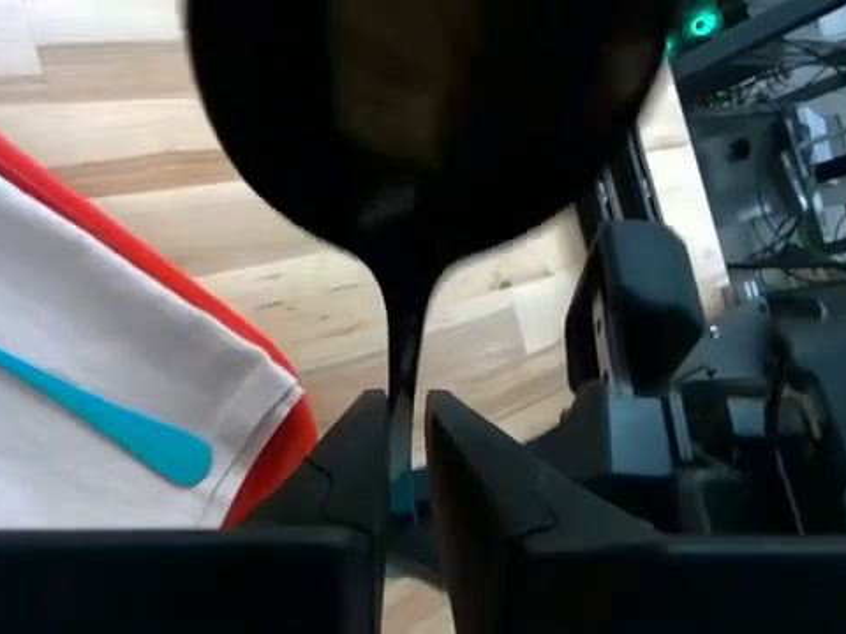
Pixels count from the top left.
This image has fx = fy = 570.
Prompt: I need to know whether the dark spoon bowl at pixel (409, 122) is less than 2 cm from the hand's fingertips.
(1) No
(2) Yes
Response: 1

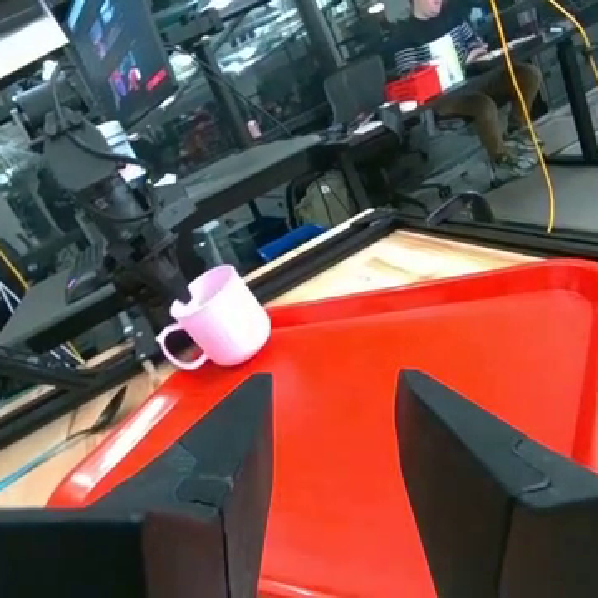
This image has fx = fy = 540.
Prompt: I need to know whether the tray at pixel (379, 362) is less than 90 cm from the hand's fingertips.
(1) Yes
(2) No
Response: 1

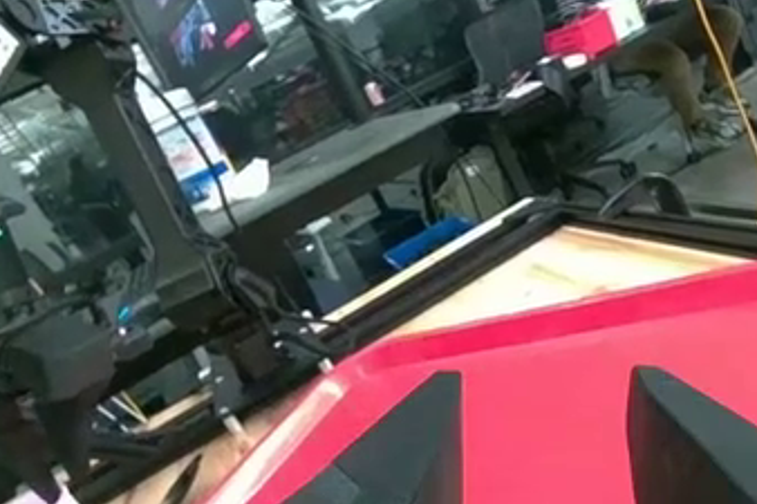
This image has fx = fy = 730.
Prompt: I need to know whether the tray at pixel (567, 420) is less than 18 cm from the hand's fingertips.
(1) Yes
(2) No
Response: 2

